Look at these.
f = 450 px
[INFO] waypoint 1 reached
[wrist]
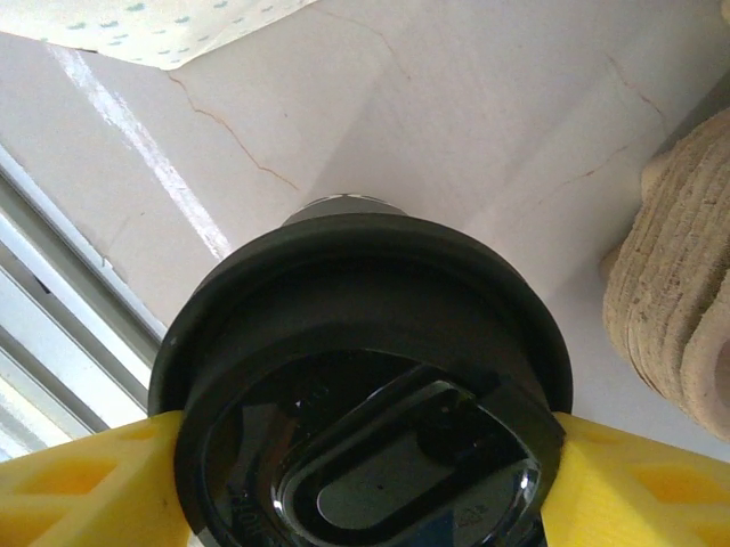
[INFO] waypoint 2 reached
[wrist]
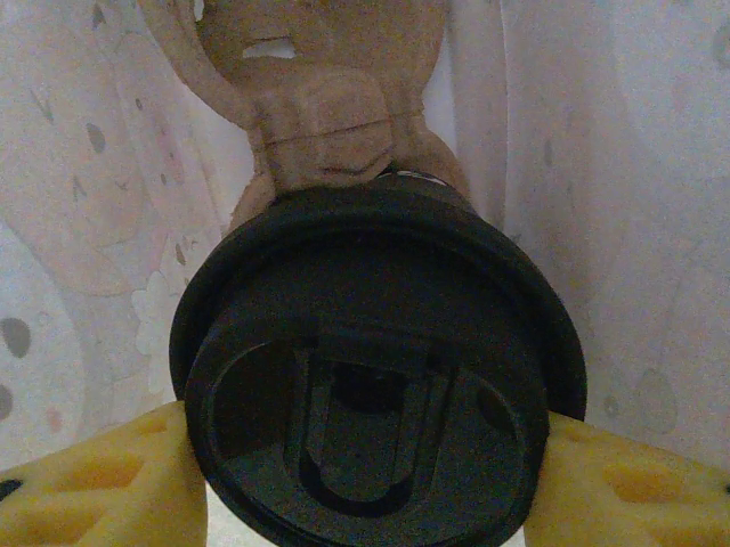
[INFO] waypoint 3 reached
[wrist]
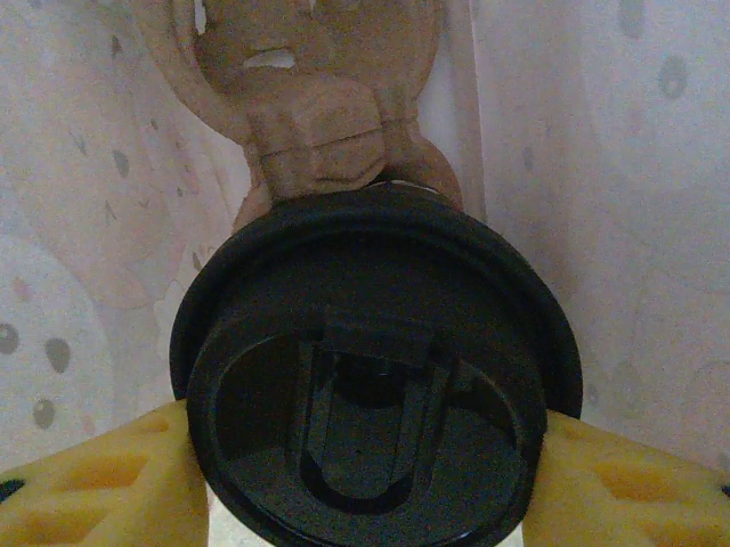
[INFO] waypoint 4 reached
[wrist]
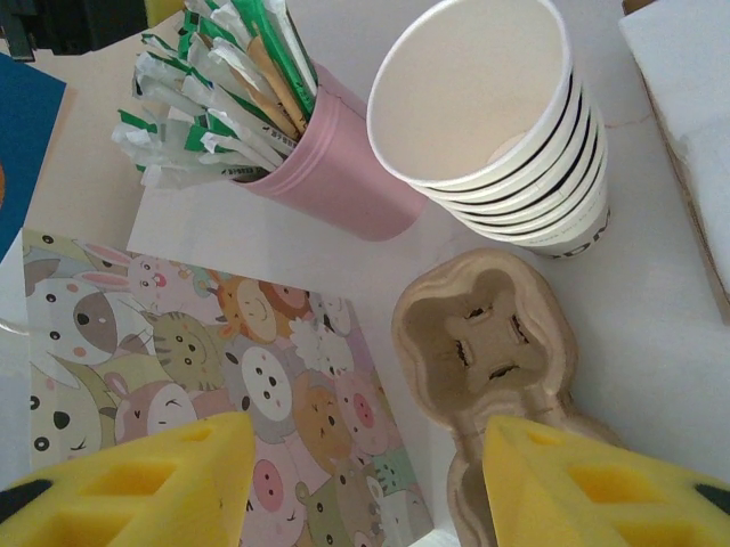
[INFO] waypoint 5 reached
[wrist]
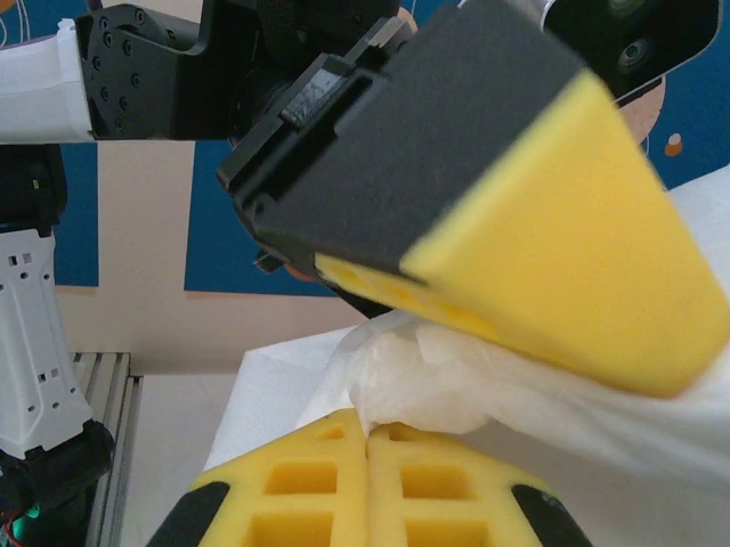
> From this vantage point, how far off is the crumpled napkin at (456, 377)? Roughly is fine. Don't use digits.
Three inches
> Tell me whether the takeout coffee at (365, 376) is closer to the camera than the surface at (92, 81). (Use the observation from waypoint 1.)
Yes
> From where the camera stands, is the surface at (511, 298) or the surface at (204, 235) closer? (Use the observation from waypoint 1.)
The surface at (511, 298)
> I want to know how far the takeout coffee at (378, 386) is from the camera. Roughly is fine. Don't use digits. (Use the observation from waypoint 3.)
Three inches
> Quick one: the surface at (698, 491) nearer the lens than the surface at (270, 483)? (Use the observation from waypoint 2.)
Yes
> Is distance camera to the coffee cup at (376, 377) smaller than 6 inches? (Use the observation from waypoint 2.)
Yes
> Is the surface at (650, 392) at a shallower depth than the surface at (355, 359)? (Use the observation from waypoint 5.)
Yes
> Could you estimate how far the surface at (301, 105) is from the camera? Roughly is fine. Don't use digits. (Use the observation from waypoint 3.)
Four inches
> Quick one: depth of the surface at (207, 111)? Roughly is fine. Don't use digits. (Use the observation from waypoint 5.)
Eight inches
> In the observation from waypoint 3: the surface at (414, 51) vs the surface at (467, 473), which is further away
The surface at (414, 51)
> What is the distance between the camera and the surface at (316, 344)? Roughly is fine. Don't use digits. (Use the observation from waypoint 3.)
Three inches
